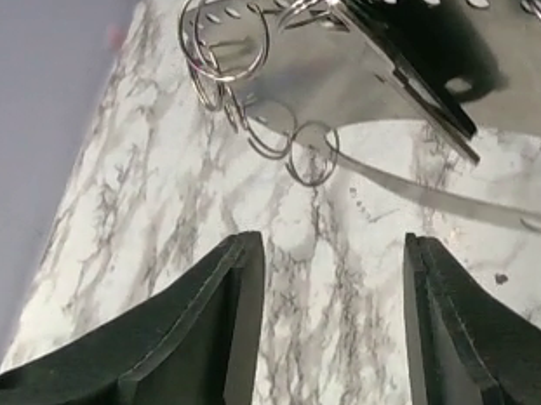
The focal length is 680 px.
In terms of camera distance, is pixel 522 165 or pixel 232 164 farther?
pixel 232 164

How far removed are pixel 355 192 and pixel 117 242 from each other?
0.972 feet

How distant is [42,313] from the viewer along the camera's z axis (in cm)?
77.2

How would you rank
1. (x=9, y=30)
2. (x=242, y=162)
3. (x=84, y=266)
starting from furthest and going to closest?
(x=9, y=30), (x=84, y=266), (x=242, y=162)

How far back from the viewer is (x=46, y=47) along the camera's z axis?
875 millimetres

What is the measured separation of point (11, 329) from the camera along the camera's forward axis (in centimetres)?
80.4

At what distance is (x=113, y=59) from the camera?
942 millimetres

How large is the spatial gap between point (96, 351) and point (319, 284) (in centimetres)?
45.5

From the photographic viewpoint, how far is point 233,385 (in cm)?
12.9

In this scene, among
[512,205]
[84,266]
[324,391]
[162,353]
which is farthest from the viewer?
[84,266]

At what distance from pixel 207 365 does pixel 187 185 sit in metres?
0.604

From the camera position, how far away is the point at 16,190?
82.8 centimetres

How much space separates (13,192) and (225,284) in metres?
0.759

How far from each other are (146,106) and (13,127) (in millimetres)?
154

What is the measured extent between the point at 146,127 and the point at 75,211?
0.126 metres

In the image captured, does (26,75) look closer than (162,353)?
No

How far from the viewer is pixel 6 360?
0.778m

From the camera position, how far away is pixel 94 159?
0.852 meters

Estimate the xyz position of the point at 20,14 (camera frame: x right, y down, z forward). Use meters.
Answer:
(-0.298, -0.227, 0.852)

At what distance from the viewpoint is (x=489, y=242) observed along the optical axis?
17.95 inches

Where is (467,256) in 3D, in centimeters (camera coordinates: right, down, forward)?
(13.7, 3.8, 46.3)

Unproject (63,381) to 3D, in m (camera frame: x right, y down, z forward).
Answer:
(-0.022, 0.019, 0.078)

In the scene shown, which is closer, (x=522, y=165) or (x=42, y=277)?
(x=522, y=165)
